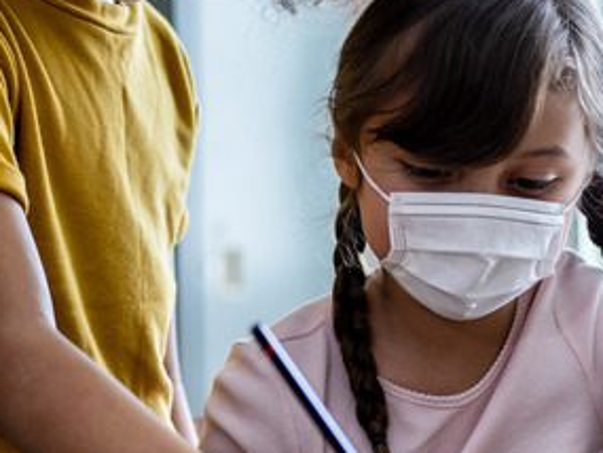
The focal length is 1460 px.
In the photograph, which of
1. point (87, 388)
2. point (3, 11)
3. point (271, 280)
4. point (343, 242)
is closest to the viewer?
point (87, 388)

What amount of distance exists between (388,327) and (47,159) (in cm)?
33

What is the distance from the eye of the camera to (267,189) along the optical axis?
314 centimetres

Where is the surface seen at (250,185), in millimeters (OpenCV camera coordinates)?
(-109, -89, 3136)

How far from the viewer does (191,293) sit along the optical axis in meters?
3.16

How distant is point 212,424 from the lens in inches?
43.8

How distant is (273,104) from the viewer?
10.3 feet

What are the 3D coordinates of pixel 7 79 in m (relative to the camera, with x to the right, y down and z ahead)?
(-0.21, -0.11, 1.03)

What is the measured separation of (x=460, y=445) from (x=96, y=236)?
0.33 m

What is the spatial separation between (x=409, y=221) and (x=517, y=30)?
0.59 feet

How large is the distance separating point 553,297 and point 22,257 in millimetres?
503

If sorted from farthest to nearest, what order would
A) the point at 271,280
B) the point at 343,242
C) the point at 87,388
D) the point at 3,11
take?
the point at 271,280, the point at 343,242, the point at 3,11, the point at 87,388

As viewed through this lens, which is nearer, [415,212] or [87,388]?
[87,388]

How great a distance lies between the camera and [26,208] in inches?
39.0

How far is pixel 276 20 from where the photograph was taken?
2.65 metres

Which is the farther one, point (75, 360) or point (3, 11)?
point (3, 11)

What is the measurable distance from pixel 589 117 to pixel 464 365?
23 cm

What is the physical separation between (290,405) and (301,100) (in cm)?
203

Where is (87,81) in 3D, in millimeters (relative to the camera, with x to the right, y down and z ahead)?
(-167, -114, 1129)

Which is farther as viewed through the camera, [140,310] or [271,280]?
[271,280]

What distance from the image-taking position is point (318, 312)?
1.22 metres

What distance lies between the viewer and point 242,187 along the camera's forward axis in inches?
123

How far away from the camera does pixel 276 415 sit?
3.65 feet
